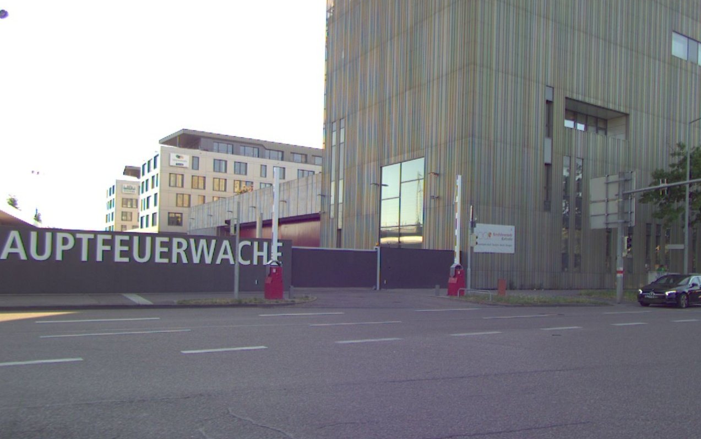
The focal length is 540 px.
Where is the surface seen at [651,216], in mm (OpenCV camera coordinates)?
(22901, -195, 42225)

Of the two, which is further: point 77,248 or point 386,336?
point 77,248

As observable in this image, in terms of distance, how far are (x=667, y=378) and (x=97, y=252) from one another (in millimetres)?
19848

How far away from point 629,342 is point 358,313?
7.47 m

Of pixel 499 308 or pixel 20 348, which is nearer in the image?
pixel 20 348

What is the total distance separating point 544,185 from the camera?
36.1 metres

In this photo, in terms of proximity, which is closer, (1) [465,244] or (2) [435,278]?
(1) [465,244]

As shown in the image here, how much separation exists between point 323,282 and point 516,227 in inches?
548

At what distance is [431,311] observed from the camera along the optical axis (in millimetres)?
17030

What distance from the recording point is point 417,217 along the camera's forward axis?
136ft

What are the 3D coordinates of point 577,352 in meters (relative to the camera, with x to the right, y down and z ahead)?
(3.81, 2.15, 9.11)

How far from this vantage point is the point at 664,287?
24513 mm

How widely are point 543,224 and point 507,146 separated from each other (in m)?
5.58

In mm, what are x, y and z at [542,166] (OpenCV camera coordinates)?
(12511, -3267, 36222)

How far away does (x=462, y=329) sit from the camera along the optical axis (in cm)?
1237

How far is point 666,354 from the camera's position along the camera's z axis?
9.10 meters

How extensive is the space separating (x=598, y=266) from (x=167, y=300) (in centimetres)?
3126

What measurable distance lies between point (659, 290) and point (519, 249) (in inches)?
402

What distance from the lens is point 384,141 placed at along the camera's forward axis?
128 ft

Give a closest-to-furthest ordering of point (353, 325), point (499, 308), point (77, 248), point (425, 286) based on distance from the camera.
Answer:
point (353, 325) < point (499, 308) < point (77, 248) < point (425, 286)

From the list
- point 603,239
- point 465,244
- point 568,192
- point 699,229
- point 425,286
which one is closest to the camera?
point 465,244

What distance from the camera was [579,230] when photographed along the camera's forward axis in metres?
37.5

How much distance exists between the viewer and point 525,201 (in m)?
34.6
